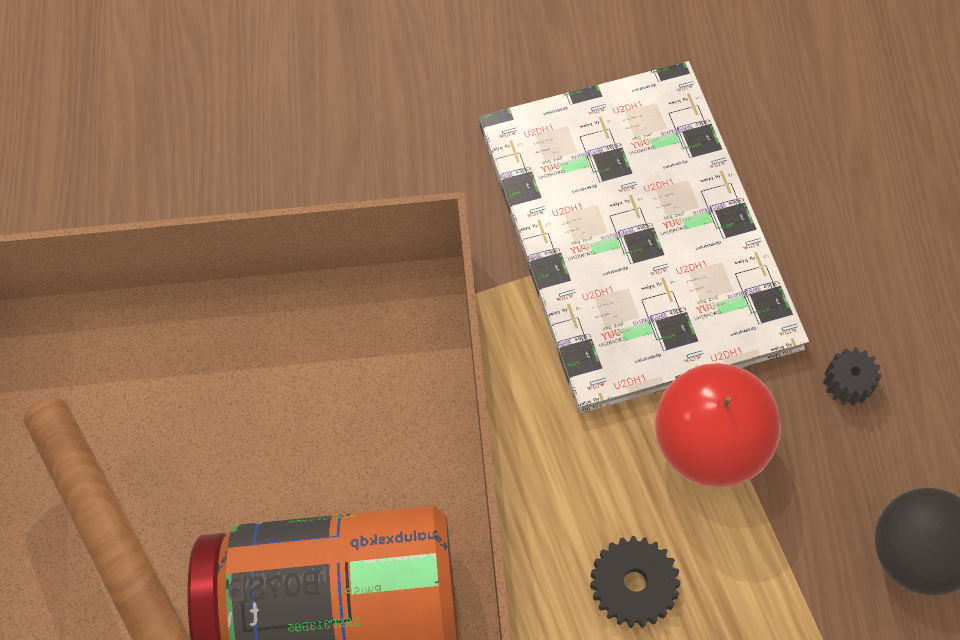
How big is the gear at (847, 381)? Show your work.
Actual size ≈ 3.1 cm
Edge pixels: (836, 399), (866, 354)
Size in pixels = sqrt((866 - 836)^2 + (399 - 354)^2) = 54 px
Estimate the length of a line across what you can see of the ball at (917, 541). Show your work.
Actual size ≈ 5.4 cm
Edge pixels: (917, 489), (917, 592)
Size in pixels = 592 - 489 = 103 px
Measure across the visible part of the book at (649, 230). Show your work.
Actual size ≈ 14.1 cm
Edge pixels: (530, 271), (746, 197)
Size in pixels = sqrt((746 - 530)^2 + (271 - 197)^2) = 228 px
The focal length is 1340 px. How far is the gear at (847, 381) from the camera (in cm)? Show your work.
Depth = focal length * actual size / size in pixels = 1340 * 3.1 / 54 = 76.9 cm
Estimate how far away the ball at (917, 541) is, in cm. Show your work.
Depth = focal length * actual size / size in pixels = 1340 * 5.4 / 103 = 70.3 cm
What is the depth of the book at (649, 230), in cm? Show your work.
Depth = focal length * actual size / size in pixels = 1340 * 14.1 / 228 = 82.9 cm
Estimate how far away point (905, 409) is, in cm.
77.6
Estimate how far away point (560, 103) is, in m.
0.85
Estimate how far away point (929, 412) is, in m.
0.78
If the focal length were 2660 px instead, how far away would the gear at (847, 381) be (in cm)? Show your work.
Depth = focal length * actual size / size in pixels = 2660 * 3.1 / 54 = 152.7 cm
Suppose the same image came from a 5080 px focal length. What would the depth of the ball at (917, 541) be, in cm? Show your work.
Depth = focal length * actual size / size in pixels = 5080 * 5.4 / 103 = 266.3 cm
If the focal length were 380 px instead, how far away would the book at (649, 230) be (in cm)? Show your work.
Depth = focal length * actual size / size in pixels = 380 * 14.1 / 228 = 23.5 cm
